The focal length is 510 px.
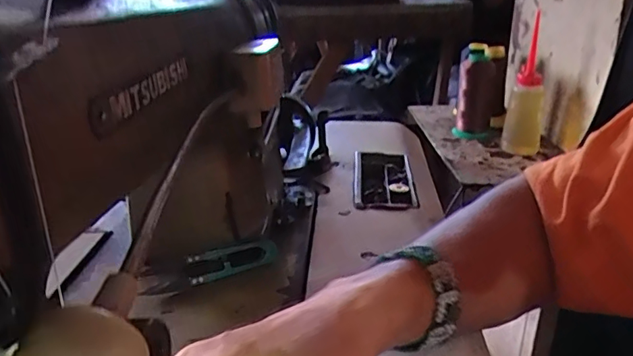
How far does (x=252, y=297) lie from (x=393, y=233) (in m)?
0.153

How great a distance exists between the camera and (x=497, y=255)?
325mm

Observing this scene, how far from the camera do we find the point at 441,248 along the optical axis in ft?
1.023

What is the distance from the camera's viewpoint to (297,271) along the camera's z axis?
0.394 metres

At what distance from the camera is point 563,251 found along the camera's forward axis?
338 millimetres

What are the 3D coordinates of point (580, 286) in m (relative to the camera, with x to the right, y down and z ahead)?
(0.179, 0.073, 0.343)

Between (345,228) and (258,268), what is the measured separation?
0.096 meters

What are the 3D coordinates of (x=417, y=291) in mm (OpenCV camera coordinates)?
(56, 63, 281)

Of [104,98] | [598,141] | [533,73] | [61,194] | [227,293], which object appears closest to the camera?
[104,98]

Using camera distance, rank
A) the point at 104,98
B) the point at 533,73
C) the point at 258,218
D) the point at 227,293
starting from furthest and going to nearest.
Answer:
the point at 533,73 → the point at 258,218 → the point at 227,293 → the point at 104,98

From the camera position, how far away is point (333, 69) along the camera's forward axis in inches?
73.28

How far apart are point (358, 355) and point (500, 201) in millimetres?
181

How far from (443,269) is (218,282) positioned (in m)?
0.171

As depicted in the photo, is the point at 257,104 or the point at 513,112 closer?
the point at 257,104

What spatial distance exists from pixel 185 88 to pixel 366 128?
44.4 cm

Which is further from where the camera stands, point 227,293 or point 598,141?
point 227,293

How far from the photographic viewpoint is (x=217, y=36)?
0.384 metres

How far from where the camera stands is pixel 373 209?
486 mm

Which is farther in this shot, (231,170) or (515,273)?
(231,170)

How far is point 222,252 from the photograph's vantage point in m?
0.389

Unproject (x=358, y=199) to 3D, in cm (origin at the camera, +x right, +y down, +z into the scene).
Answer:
(4.1, 2.1, 49.8)

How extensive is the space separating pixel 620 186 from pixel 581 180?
0.033m

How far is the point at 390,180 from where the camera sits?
567 millimetres
